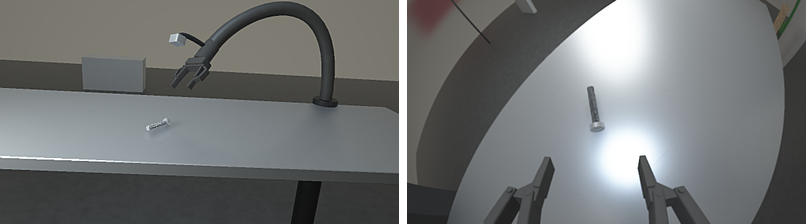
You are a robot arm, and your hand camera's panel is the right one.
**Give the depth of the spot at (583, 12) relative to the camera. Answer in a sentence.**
It's 1.526 m away.

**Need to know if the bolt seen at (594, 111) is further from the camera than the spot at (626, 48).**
No

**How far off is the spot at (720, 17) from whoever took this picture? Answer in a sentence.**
Its depth is about 0.277 m.

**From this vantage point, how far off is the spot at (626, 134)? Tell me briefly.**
0.214 m.

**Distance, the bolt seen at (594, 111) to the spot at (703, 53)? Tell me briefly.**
Roughly 0.245 m in a straight line.

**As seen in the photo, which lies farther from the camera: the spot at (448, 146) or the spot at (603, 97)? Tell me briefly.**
Farther: the spot at (448, 146)

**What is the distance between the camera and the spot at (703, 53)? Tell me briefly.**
Roughly 0.241 m from the viewpoint.

